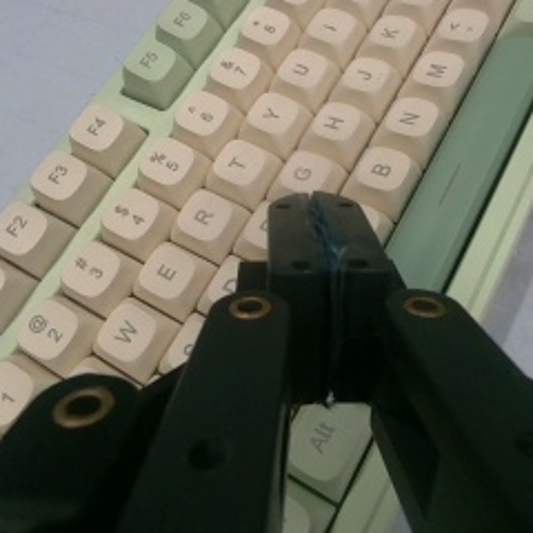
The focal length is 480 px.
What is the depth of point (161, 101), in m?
0.16
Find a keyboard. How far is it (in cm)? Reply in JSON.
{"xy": [394, 103], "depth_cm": 14.4}
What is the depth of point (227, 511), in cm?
4.6
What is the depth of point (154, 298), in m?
0.13
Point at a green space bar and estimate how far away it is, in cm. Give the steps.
Pixel: (449, 198)
Edge pixels: (443, 145), (499, 173)
Span in the image = √((499 - 443)² + (173 - 145)²) = 63 px
Physical span ≈ 1.7 cm
Distance from the camera = focal length × physical span / span in the image = 480 × 1.7 / 63 = 13.0 cm
